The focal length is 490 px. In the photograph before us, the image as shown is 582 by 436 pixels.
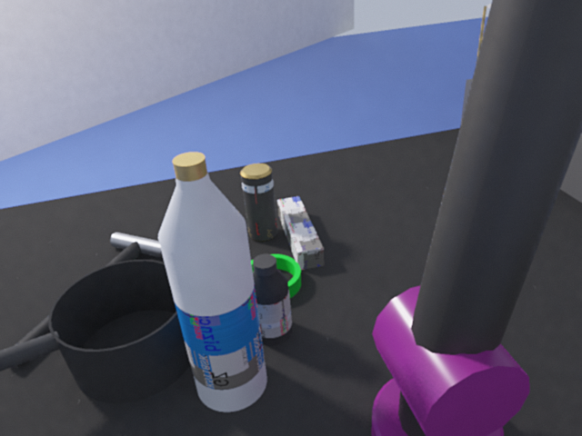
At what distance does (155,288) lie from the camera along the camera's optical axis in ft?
2.336

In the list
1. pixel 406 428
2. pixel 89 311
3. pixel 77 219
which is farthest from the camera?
pixel 77 219

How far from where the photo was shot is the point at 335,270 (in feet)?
2.604

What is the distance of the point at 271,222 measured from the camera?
856mm

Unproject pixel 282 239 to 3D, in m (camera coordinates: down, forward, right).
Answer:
(0.038, 0.878, -0.016)

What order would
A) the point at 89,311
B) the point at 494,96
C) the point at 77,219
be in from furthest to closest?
the point at 77,219 → the point at 89,311 → the point at 494,96

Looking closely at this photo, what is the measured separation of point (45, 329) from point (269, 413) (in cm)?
34.8

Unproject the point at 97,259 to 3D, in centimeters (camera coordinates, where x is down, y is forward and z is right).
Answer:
(7.3, 86.3, -34.1)

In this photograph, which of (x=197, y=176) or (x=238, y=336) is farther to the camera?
(x=238, y=336)

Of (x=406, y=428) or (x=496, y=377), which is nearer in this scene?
(x=496, y=377)

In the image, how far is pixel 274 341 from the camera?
2.168ft

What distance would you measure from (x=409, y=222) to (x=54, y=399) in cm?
62.8

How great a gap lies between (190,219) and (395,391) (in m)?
0.301

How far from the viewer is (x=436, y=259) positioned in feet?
1.304

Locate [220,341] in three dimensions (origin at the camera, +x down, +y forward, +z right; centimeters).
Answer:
(13.1, 51.9, -7.5)

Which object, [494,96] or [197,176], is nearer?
[494,96]

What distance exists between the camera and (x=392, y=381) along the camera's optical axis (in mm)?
560

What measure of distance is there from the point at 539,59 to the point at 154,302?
0.601 meters

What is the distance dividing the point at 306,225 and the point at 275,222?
61mm

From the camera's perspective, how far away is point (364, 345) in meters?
0.655

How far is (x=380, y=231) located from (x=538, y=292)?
0.896 feet

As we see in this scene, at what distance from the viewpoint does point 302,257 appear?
0.786m

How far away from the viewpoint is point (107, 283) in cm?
69.3
